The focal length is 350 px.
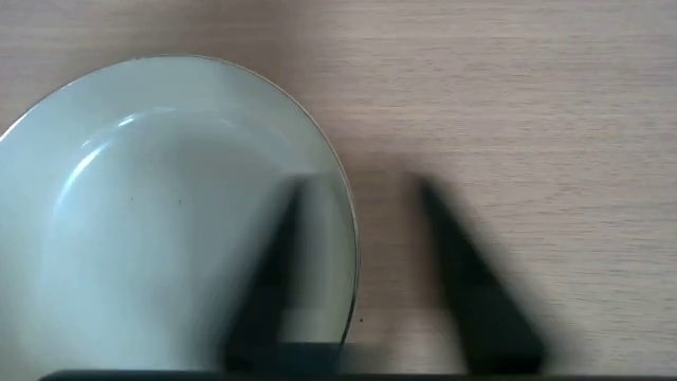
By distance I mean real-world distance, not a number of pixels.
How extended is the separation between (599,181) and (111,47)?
243 millimetres

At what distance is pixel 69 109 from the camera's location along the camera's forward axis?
0.460 feet

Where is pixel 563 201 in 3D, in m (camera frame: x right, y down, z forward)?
(0.096, 0.004, 0.149)

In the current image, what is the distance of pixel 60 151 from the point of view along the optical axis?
144 mm

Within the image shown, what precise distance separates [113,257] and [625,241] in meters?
0.210

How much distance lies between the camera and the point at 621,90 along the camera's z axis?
0.161m

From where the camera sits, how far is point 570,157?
154mm

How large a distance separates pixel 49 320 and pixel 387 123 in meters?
0.160

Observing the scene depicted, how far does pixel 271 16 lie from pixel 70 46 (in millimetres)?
107

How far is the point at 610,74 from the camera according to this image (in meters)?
0.163

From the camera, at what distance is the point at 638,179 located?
150 mm

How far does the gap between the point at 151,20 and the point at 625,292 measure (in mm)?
254

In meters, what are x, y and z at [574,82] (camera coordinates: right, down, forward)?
(0.111, -0.051, 0.163)

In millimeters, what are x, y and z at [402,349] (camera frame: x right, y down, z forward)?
(25, 62, 137)

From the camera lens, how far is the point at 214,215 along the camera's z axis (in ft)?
0.472

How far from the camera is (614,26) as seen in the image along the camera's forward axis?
17.0cm

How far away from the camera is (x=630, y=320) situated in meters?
0.136

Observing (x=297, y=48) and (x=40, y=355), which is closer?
(x=40, y=355)

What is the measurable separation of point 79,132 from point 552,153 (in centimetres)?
20.4
